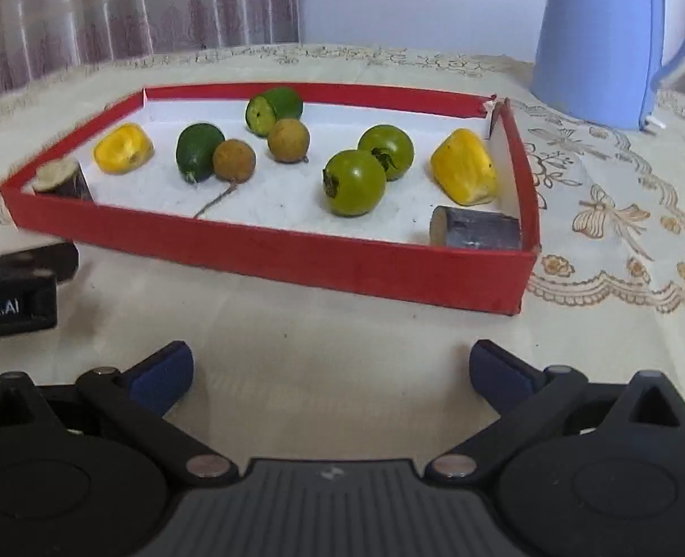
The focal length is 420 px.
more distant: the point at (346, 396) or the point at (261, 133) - the point at (261, 133)
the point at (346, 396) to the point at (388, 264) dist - 5.4 centimeters
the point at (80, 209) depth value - 18.8 centimeters
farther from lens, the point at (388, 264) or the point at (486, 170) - the point at (486, 170)
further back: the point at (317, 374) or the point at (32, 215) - the point at (32, 215)
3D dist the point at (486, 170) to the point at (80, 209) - 22.2 centimeters
